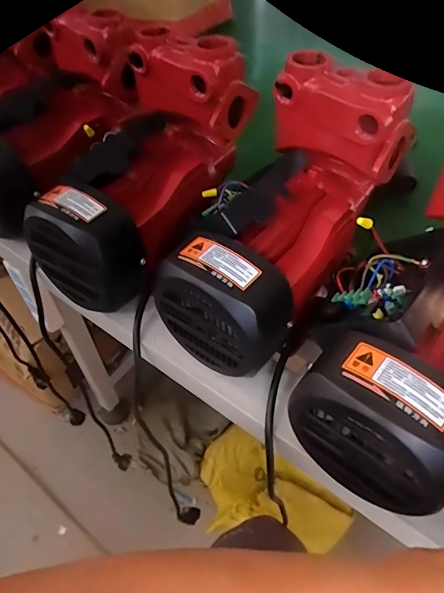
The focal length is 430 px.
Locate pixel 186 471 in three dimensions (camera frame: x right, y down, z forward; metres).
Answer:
(-0.088, 0.427, 1.060)

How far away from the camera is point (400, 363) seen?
10.88 inches

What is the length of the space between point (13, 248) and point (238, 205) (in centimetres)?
34.3

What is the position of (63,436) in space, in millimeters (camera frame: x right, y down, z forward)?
(-416, 367, 1141)

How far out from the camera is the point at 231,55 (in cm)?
40.5

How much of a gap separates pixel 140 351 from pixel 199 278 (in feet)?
0.487

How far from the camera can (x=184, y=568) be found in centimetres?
25.8

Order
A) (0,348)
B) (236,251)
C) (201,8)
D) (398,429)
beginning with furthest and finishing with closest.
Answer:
(0,348)
(201,8)
(236,251)
(398,429)

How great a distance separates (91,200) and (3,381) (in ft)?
3.144

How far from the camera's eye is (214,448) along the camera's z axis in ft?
3.500

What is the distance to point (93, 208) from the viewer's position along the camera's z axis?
1.236ft

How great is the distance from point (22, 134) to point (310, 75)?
0.958 ft

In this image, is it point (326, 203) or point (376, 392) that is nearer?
point (376, 392)

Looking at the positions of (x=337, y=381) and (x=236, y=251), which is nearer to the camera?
(x=337, y=381)

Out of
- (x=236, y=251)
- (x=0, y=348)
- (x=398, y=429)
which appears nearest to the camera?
(x=398, y=429)

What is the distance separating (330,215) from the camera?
39.5cm

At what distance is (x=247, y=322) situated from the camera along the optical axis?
1.074ft

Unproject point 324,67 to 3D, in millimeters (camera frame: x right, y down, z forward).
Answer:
(88, -195, 370)

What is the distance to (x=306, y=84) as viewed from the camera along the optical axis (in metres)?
0.377

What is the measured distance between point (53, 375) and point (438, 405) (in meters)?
0.994

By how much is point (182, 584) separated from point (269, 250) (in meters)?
0.240

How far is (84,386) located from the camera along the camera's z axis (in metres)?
1.188
